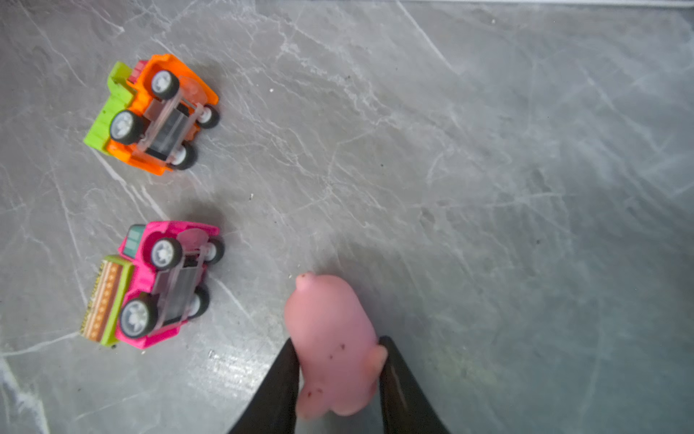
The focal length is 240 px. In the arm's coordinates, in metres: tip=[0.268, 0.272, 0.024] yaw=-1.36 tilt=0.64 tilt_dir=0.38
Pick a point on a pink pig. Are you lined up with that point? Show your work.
Pink pig: at (333, 338)
Spot straight below the gripper: (335, 348)
Offset right in the image ≈ 0.001 m
Offset up in the image ≈ 0.008 m
Image right, in the arm's axes = (cos(yaw), sin(yaw)) = (cos(-1.36), sin(-1.36)) = (0.209, -0.978)
Image up, in the arm's axes = (-sin(yaw), cos(yaw)) = (0.978, 0.209)
Move = offset right · image right + offset up · image up = 0.001 · (0.209, -0.978) + 0.008 · (0.978, 0.209) = (0.008, 0.001) m
Goal = tip + move = (0.268, 0.272) + (0.008, 0.001) = (0.276, 0.273) m
Distance to move = √(0.008² + 0.001²) = 0.008 m
Lined up (within 0.02 m)? 0.008 < 0.02, so yes
